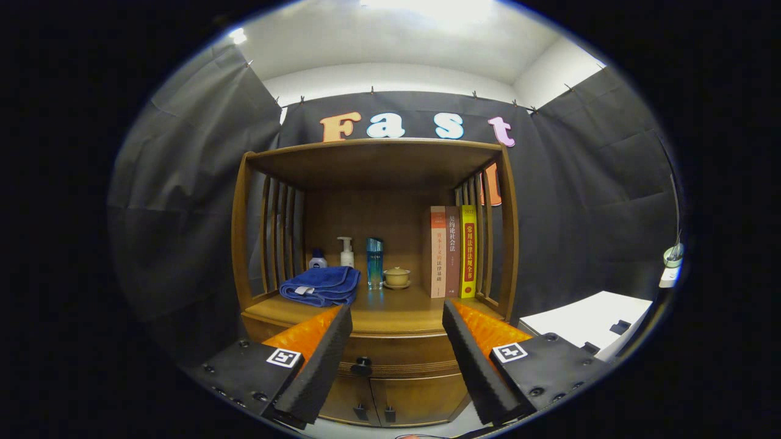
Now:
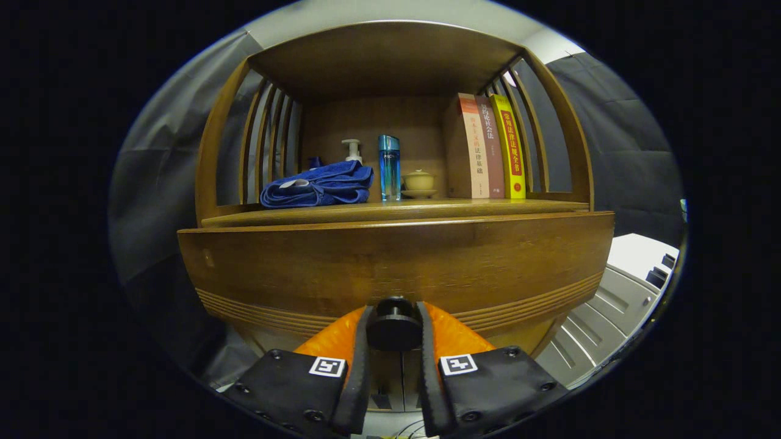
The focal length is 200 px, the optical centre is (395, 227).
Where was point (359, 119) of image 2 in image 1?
[352, 213]
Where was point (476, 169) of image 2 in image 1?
[436, 277]
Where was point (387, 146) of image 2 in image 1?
[373, 248]
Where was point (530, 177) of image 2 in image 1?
[480, 281]
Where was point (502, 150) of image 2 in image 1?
[460, 260]
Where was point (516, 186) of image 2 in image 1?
[467, 289]
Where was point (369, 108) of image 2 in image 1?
[360, 203]
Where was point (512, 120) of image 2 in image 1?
[473, 232]
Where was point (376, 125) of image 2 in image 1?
[366, 219]
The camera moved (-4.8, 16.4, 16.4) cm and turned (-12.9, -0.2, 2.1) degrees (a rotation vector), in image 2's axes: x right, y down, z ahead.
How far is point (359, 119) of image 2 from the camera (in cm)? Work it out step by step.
In image 1: (352, 213)
Lens distortion: too large to triangulate
Depth by eye ≈ 50.1 cm
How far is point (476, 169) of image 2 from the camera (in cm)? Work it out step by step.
In image 1: (436, 277)
Lens distortion: too large to triangulate
Depth by eye ≈ 36.3 cm
